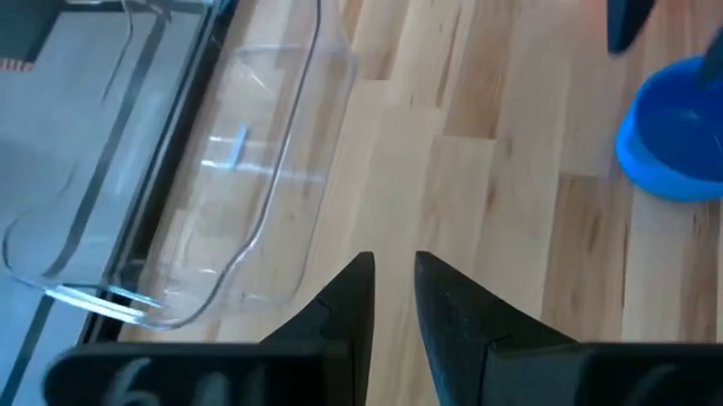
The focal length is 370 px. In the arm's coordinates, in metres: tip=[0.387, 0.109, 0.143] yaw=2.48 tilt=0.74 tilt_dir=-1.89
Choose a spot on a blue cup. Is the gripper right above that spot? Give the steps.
Blue cup: at (669, 141)
Spot straight below the gripper: (447, 305)
Error right in the image ≈ 0.145 m
Error up in the image ≈ 0.095 m
Image right, in the arm's axes = (cos(yaw), sin(yaw)) = (cos(2.48), sin(2.48)) = (-0.789, 0.614)
Image up, in the arm's axes = (-sin(yaw), cos(yaw)) = (-0.614, -0.789)
Move = error right · image right + error up · image up = 0.145 · (-0.789, 0.614) + 0.095 · (-0.614, -0.789) = (-0.173, 0.014) m
Goal = tip + move = (0.387, 0.109) + (-0.173, 0.014) = (0.214, 0.123) m
Length of the move = √((-0.173)² + 0.014²) = 0.174 m
Lined up (within 0.02 m)? 0.174 ≥ 0.02, so no
